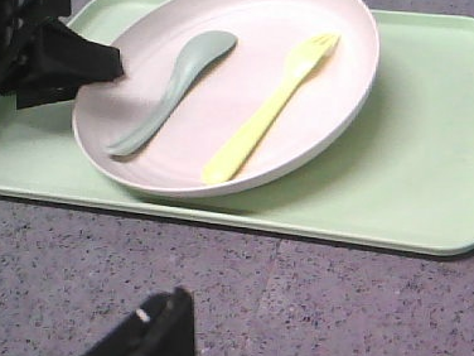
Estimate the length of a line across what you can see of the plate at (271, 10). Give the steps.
Actual span ≈ 23.3 cm
Edge pixels: (100, 171), (361, 0)
Span in the image = √((361 − 100)² + (171 − 0)²) = 312 px
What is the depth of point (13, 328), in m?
0.348
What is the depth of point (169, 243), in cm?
38.8
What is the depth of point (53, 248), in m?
0.389
